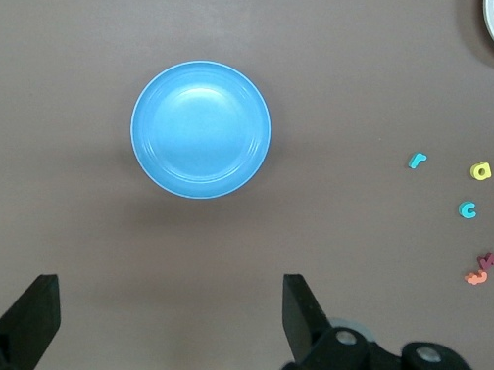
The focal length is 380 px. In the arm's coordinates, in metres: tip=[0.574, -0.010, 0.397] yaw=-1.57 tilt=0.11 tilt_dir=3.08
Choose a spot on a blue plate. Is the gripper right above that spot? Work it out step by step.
Blue plate: at (200, 127)
Going straight down, the gripper lands at: (190, 129)
Error right in the image ≈ 0.014 m
Error up in the image ≈ 0.001 m
Image right, in the arm's axes = (cos(yaw), sin(yaw)) = (cos(-1.57), sin(-1.57)) = (0.001, -1.000)
Image up, in the arm's axes = (-sin(yaw), cos(yaw)) = (1.000, 0.001)
Move = error right × image right + error up × image up = 0.014 × (0.001, -1.000) + 0.001 × (1.000, 0.001) = (0.001, -0.014) m
New position = tip + move = (0.574, -0.010) + (0.001, -0.014) = (0.575, -0.024) m
Distance to move = √(0.001² + (-0.014)²) = 0.014 m
Lined up (within 0.02 m)? 0.014 < 0.02, so yes
